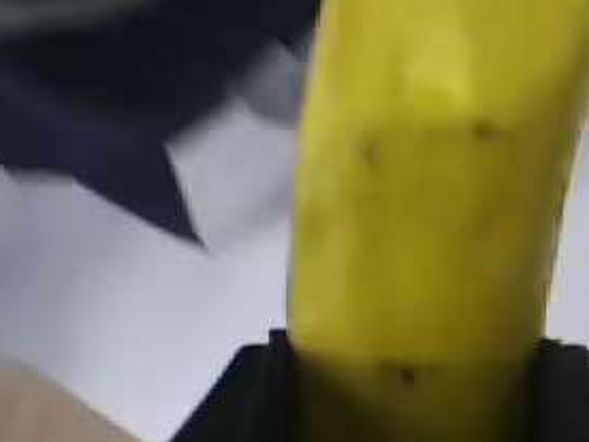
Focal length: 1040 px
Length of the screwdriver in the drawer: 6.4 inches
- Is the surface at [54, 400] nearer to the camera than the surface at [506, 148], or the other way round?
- the surface at [506, 148]
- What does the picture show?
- A blurry close-up of a yellow banana with a few dark spots, between black gripper fingers over a whitish surface.
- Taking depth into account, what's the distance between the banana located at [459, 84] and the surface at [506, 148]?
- approx. 0.8 cm
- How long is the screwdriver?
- 6.4 inches
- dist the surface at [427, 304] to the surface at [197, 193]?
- approx. 33.8 cm
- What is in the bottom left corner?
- A blurry tan or beige object
